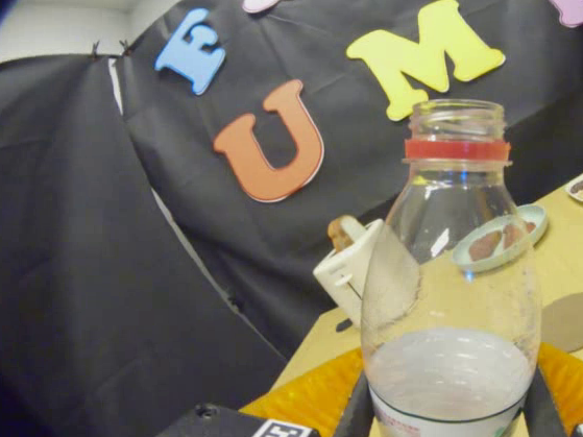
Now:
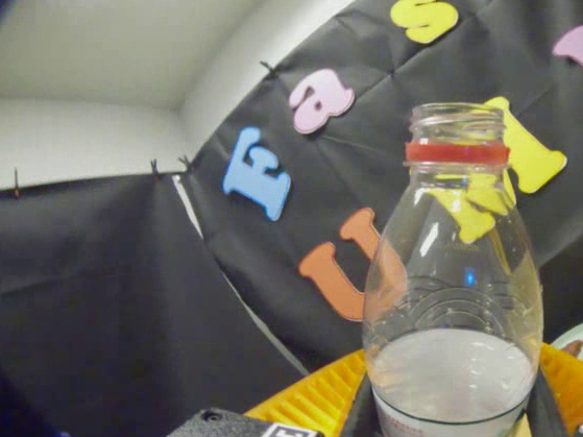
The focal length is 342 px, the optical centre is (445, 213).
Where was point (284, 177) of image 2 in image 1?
[219, 52]
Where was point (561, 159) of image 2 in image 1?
[500, 57]
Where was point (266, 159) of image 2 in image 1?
[206, 36]
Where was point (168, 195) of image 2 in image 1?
[99, 77]
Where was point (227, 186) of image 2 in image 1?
[160, 63]
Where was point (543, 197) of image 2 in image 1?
[477, 86]
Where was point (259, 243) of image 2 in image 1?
[178, 118]
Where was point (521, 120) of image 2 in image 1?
[468, 21]
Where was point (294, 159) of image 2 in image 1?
[234, 35]
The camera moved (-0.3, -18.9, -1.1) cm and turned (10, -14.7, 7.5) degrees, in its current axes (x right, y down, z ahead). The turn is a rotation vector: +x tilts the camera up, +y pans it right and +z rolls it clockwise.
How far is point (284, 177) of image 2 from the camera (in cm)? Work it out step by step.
In image 1: (219, 52)
Lens distortion: too large to triangulate
Depth ≈ 101.6 cm
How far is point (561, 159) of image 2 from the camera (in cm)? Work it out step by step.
In image 1: (500, 57)
Lens distortion: too large to triangulate
Depth ≈ 82.0 cm
